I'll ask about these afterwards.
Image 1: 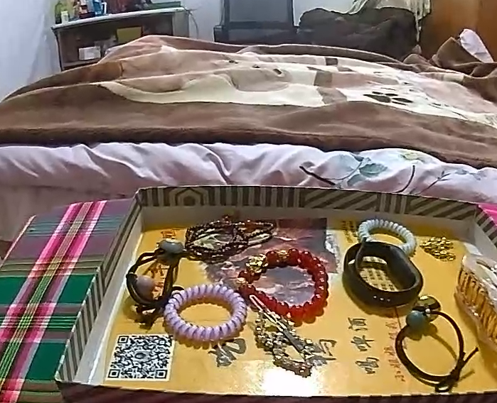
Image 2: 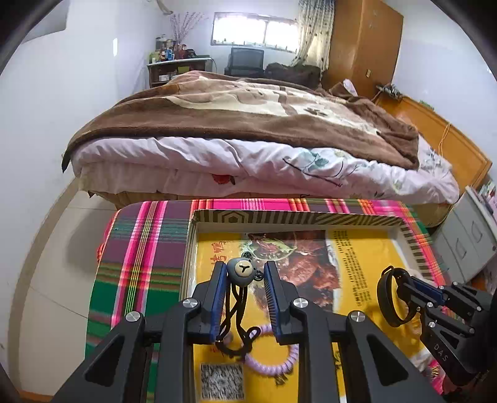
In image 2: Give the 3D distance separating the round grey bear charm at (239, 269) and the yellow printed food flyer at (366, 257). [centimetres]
20.0 cm.
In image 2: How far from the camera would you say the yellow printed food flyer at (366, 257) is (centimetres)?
22.3 cm.
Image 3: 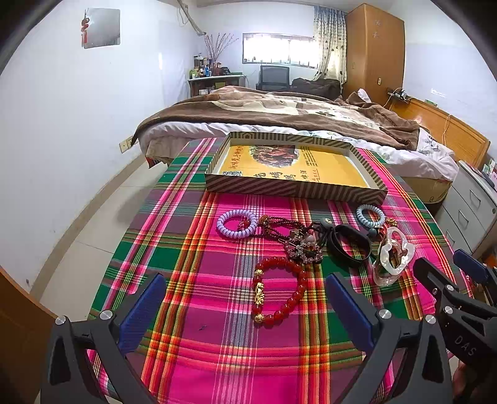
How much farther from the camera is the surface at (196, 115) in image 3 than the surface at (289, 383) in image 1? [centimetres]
54.3 cm.
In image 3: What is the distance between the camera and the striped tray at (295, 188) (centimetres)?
29.3 cm.
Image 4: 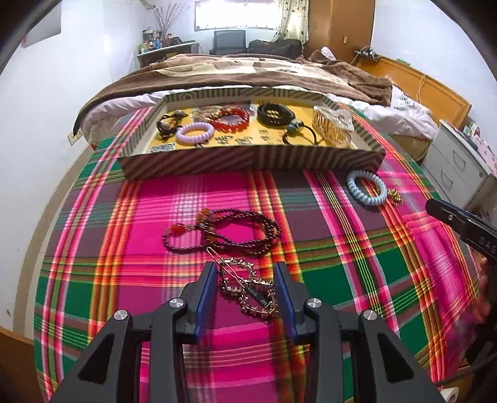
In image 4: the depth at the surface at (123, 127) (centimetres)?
29.0 cm.
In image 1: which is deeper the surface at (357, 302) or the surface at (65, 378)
The surface at (357, 302).
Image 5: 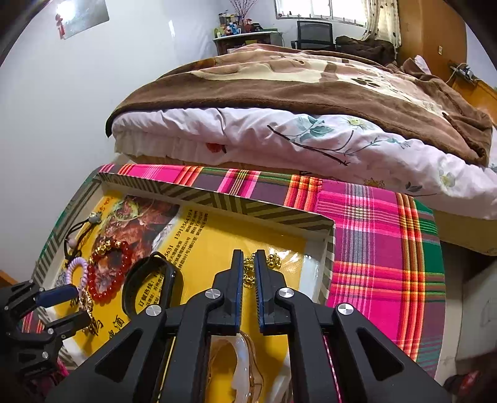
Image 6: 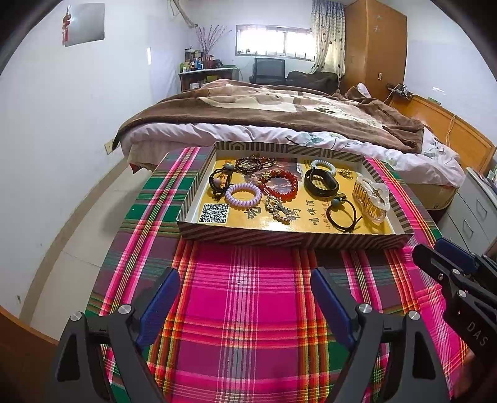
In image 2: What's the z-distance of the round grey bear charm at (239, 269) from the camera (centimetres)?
12.6 cm.
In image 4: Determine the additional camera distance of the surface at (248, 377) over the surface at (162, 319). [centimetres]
2.5 cm.
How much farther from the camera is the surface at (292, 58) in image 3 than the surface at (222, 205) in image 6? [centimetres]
179.1 cm.
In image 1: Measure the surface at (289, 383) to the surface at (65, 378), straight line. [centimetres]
12.6 cm.
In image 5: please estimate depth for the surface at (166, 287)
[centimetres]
12.8 cm.
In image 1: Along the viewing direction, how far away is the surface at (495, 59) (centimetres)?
190.5 cm.
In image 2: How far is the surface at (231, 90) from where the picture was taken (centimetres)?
88.1 cm.
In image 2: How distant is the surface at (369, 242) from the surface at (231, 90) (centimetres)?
100.9 cm.
